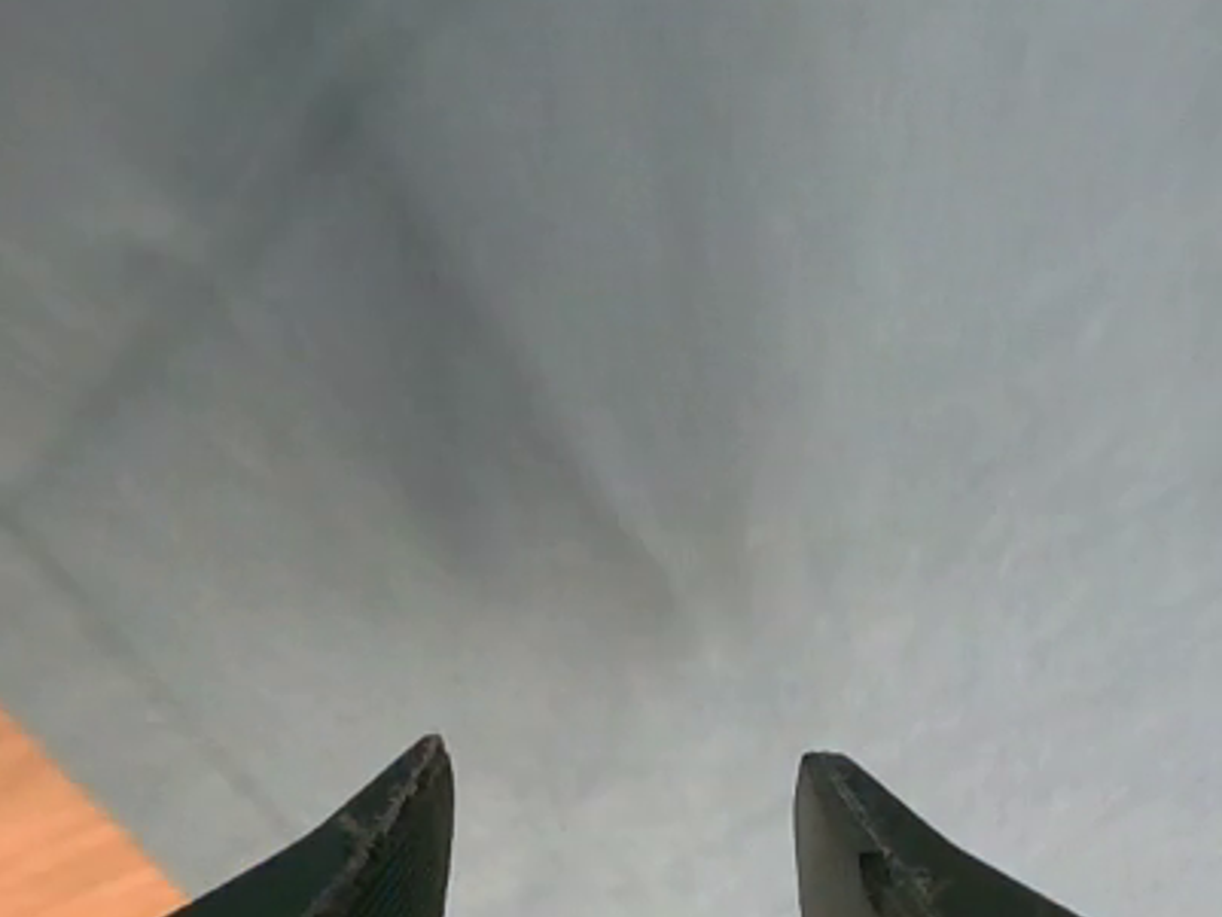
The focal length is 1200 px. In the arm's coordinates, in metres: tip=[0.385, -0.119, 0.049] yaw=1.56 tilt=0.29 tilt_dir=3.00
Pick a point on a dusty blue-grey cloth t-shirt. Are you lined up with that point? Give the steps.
Dusty blue-grey cloth t-shirt: at (1010, 339)
Spot straight below the gripper: (625, 629)
Error right in the picture ~ 0.049 m
Error up in the picture ~ 0.045 m
Picture right, in the arm's axes = (cos(yaw), sin(yaw)) = (cos(1.56), sin(1.56)) = (0.011, 1.000)
Picture up, in the arm's axes = (-sin(yaw), cos(yaw)) = (-1.000, 0.011)
Move = error right * picture right + error up * picture up = 0.049 * (0.011, 1.000) + 0.045 * (-1.000, 0.011) = (-0.044, 0.049) m
Goal = tip + move = (0.385, -0.119) + (-0.044, 0.049) = (0.341, -0.070) m
Length of the move = sqrt((-0.044)**2 + 0.049**2) = 0.066 m
Lined up (within 0.02 m)? 0.066 >= 0.02, so no
